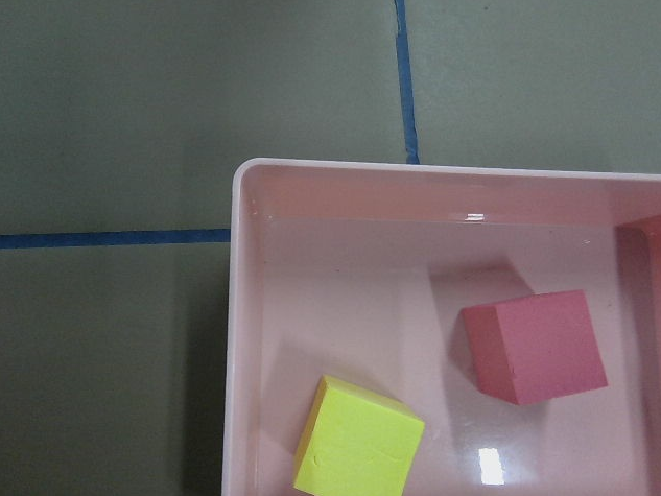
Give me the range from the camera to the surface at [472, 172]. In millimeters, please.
278
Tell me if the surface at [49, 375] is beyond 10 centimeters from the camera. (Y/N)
Y
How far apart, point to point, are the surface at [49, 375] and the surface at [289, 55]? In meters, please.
0.297
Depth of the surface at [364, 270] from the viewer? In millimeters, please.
364
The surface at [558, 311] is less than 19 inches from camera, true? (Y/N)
Y
